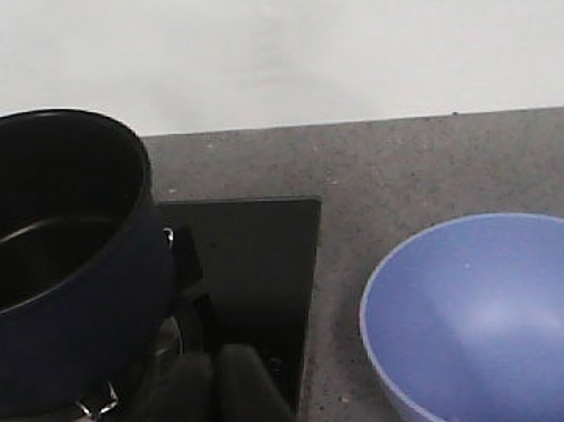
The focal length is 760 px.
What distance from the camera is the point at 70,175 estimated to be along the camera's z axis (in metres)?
0.476

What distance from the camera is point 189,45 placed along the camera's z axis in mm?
610

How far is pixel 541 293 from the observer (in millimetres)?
438

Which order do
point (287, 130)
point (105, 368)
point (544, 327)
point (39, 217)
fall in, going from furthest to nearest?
point (287, 130) > point (39, 217) > point (544, 327) > point (105, 368)

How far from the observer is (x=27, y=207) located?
1.582 ft

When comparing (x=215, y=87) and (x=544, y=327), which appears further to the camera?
(x=215, y=87)

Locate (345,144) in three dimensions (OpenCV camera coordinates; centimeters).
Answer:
(5.1, -5.5, 62.8)

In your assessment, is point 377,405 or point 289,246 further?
point 289,246

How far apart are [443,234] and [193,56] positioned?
0.915 ft

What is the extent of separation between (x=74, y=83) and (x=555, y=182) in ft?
1.273

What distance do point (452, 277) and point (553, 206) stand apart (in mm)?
131

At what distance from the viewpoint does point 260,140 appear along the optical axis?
0.652m

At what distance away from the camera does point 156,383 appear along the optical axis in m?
0.455

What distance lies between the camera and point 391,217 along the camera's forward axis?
0.555 metres

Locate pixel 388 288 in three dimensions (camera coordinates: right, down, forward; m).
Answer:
(0.057, 0.042, 0.420)

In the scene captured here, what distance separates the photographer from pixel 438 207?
0.554 meters

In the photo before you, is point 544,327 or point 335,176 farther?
point 335,176

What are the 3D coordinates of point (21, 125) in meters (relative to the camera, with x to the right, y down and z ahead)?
(-0.162, -0.053, 0.463)

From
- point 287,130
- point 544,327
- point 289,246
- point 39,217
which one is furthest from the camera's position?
point 287,130

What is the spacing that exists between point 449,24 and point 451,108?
7.9 cm

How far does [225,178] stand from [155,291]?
0.232 m

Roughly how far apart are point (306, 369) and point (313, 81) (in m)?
0.260

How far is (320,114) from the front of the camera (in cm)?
65.0
